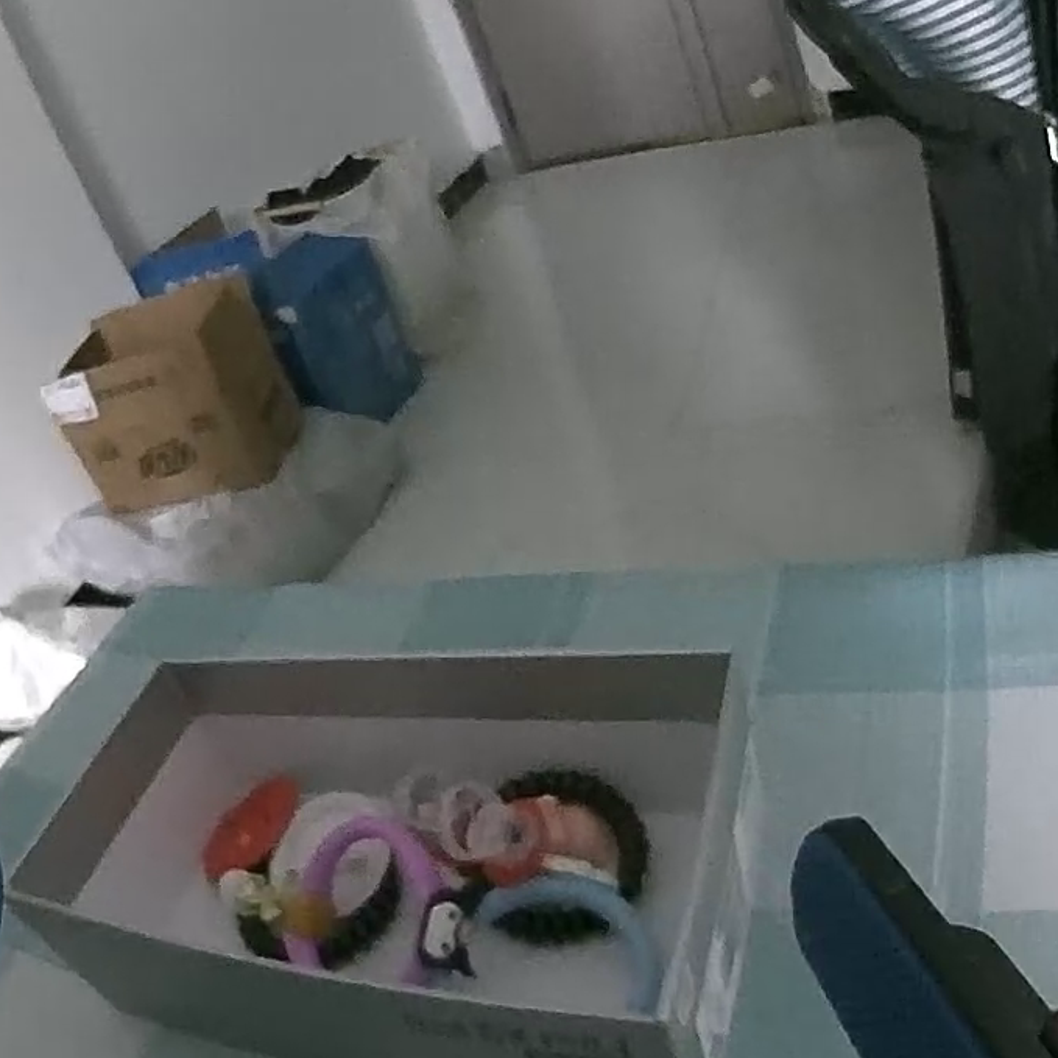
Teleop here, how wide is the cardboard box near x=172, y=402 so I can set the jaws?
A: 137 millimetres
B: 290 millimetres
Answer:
B
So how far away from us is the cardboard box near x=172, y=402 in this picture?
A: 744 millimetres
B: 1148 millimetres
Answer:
B
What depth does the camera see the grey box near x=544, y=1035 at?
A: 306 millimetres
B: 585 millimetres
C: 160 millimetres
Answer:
C
